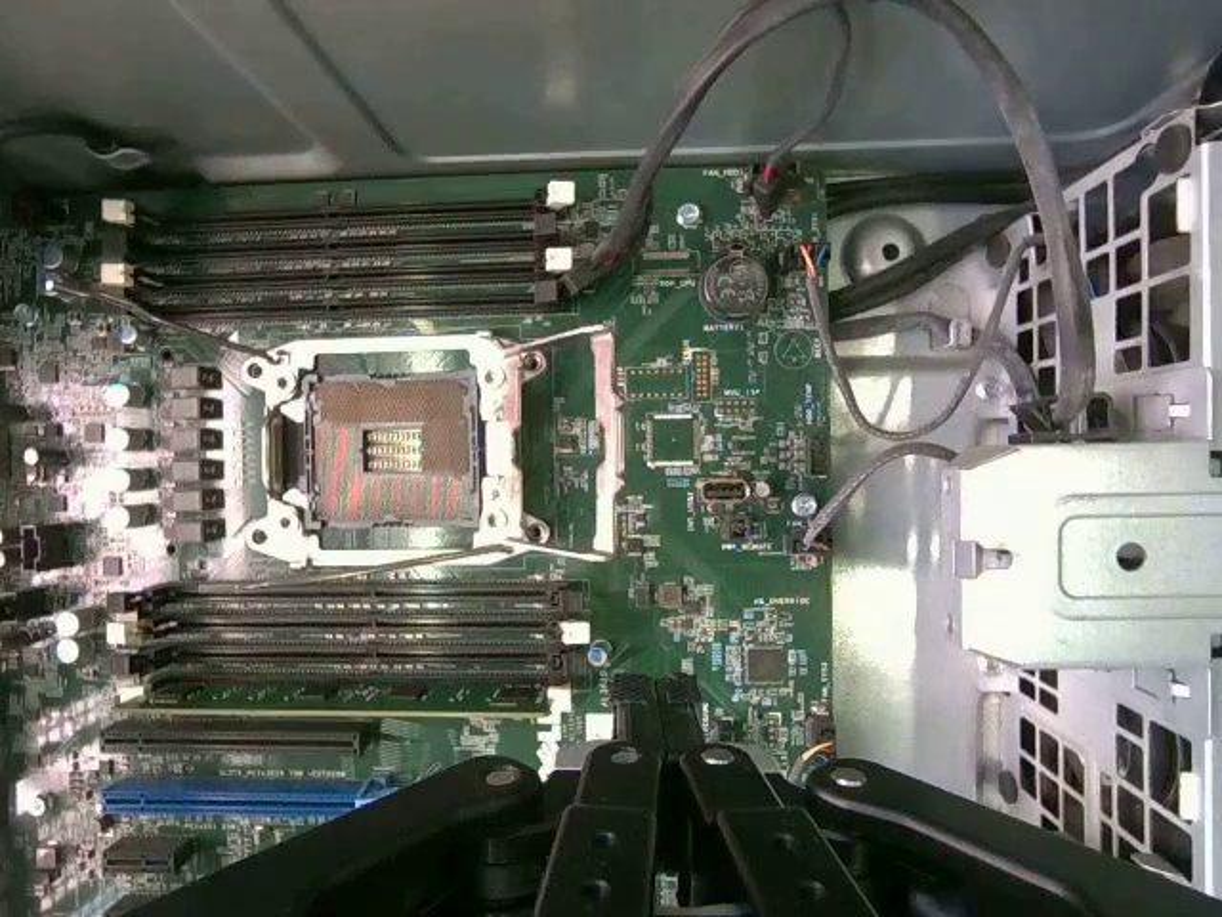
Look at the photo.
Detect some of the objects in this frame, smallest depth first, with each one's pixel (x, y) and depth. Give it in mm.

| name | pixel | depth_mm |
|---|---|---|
| gray cable | [1070, 287] | 159 |
| gray cable | [781, 151] | 219 |
| gray cable | [816, 293] | 224 |
| gray cable | [1003, 352] | 244 |
| black PCIe slot | [428, 222] | 246 |
| cylindrical capacitor | [33, 457] | 247 |
| black PCIe slot | [461, 258] | 247 |
| cylindrical capacitor | [117, 394] | 248 |
| cylindrical capacitor | [117, 438] | 249 |
| black PCIe slot | [128, 736] | 249 |
| blue PCIe slot | [136, 795] | 249 |
| cylindrical capacitor | [117, 480] | 250 |
| cylindrical capacitor | [119, 518] | 250 |
| green motherboard | [335, 484] | 250 |
| gray cable | [56, 287] | 251 |

